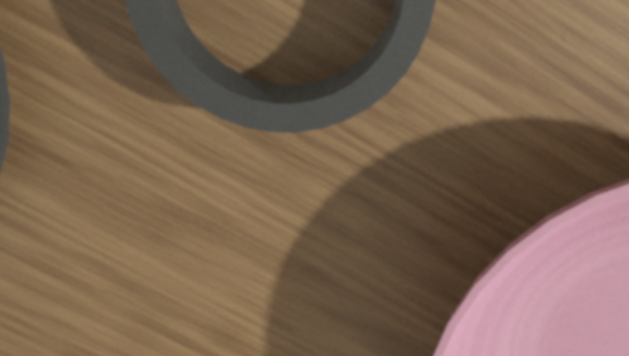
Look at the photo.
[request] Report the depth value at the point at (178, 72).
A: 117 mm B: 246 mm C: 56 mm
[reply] B
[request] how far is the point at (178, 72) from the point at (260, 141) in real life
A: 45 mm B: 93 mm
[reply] A
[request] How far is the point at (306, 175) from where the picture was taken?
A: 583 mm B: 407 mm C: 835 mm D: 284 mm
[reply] D
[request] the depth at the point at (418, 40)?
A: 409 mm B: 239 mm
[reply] B
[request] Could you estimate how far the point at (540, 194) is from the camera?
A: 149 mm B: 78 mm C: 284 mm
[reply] C
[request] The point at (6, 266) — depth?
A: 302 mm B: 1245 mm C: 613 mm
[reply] A
